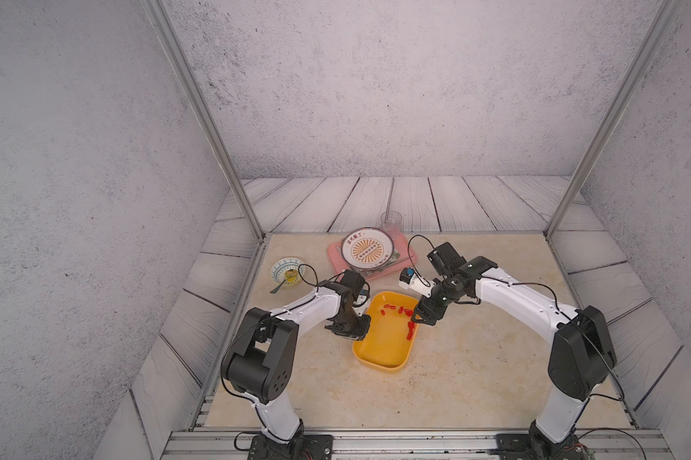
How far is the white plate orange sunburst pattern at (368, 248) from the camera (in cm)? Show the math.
Real span: about 20.2 cm
Opposite edges: (343, 242), (394, 253)
Apparent span = sqrt((394 - 343)^2 + (253 - 242)^2) = 52 px
Focal length: about 310 px
Distance = focal length * real span / apparent span = 310 * 20.2 / 52 = 120.4 cm
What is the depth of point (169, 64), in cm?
77.8
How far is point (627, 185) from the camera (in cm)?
87.0
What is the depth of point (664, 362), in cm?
75.7
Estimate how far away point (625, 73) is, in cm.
82.7
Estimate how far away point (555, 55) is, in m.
0.802
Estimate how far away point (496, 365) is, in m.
0.900
